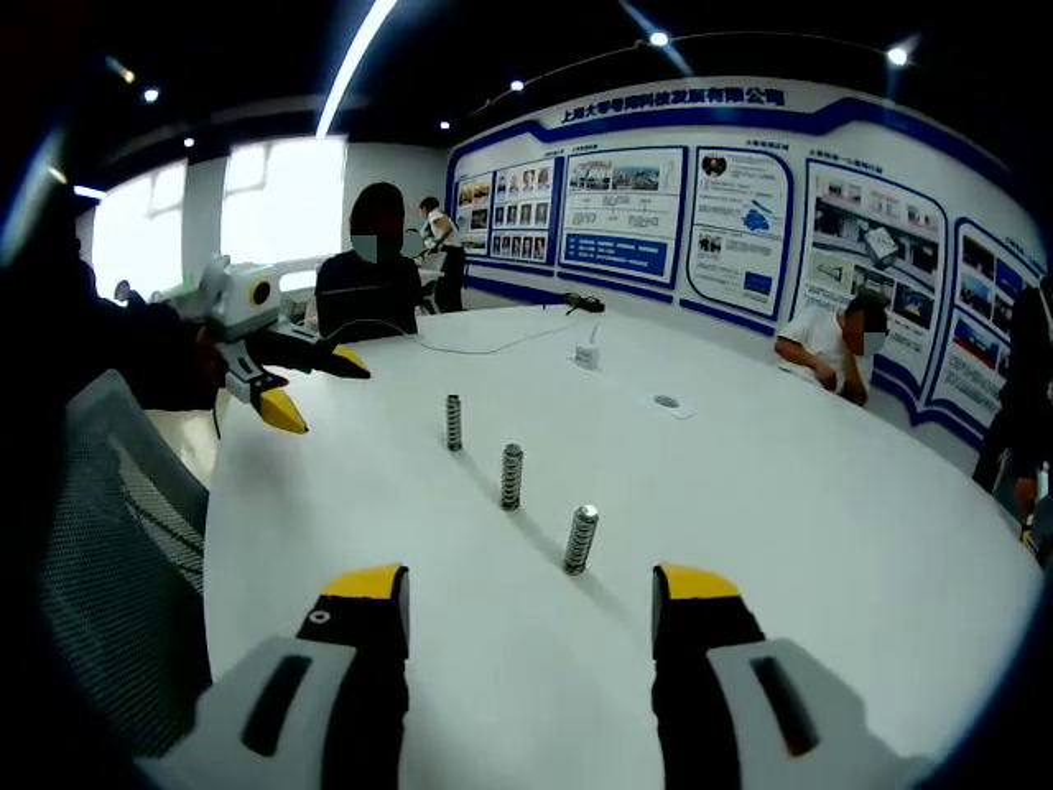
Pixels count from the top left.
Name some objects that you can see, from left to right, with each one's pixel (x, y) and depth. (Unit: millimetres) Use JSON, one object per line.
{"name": "metal spring", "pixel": [453, 404], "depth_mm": 326}
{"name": "metal spring", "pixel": [512, 458], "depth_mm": 254}
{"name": "metal spring", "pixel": [586, 517], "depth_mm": 198}
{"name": "white glue bottle", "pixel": [586, 356], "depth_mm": 585}

